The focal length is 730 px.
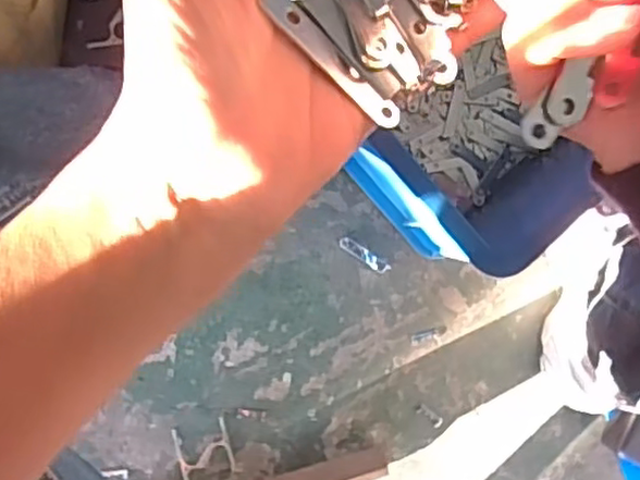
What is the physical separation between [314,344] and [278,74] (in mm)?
504

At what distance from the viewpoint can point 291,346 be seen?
68.1cm

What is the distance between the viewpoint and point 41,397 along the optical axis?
0.19 meters

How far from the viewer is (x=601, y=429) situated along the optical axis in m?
0.69

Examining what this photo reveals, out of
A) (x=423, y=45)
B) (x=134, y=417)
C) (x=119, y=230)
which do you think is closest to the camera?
(x=119, y=230)

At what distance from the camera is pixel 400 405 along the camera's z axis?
2.248 feet

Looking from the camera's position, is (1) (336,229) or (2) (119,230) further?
(1) (336,229)

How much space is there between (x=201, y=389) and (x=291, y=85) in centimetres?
52.2

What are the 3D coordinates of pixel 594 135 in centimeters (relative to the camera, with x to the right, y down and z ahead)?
(7.0, -2.7, 18.2)

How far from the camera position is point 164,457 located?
2.214 ft

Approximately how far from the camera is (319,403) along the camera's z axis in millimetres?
682

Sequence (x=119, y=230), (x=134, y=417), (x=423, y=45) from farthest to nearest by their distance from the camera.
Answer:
1. (x=134, y=417)
2. (x=423, y=45)
3. (x=119, y=230)

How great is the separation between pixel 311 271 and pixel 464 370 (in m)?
0.17

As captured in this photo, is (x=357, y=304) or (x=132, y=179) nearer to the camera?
(x=132, y=179)

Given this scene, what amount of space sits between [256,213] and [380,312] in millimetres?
499

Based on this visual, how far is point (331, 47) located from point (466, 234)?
0.930 ft

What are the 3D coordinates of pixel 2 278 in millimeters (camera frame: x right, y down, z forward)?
(-79, 10, 185)

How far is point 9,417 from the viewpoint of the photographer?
187mm

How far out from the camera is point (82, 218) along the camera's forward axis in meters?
0.19

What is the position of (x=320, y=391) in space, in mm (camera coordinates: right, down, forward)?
(1, 142, 682)

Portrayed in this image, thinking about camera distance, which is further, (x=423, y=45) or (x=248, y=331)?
(x=248, y=331)

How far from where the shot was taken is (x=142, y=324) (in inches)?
7.85

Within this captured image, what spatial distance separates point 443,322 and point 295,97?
518mm
